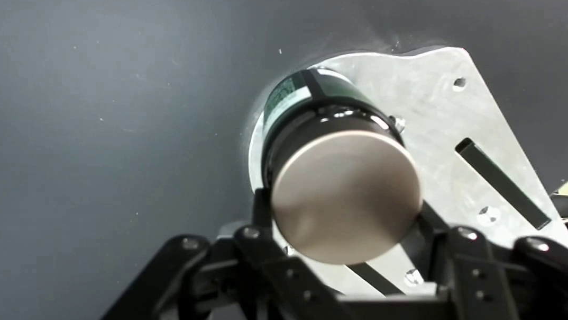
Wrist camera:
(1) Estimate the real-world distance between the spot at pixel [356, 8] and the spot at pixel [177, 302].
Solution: 8.4 in
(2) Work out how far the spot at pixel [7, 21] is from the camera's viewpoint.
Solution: 9.4 in
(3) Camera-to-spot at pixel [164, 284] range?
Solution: 3.8 in
